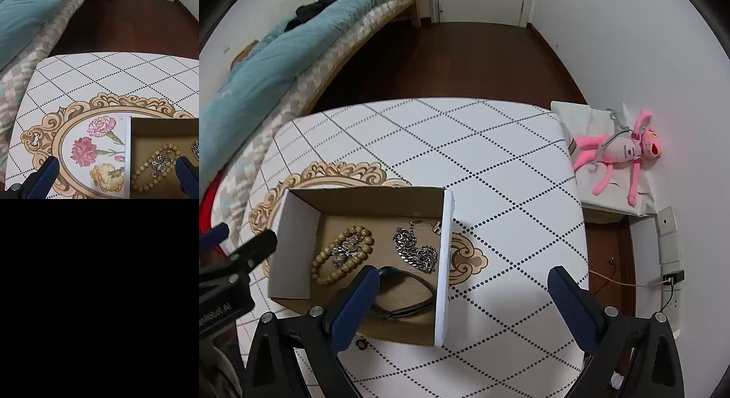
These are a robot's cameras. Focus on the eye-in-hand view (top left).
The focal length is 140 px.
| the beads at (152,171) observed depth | 182 millimeters |
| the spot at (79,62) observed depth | 322 millimeters |
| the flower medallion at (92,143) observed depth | 222 millimeters |
